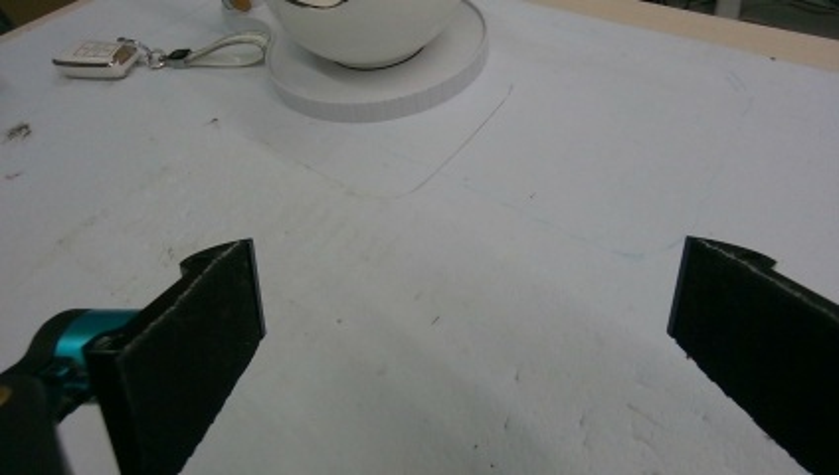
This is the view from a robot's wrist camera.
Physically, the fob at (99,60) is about 6.4 centimetres in length.
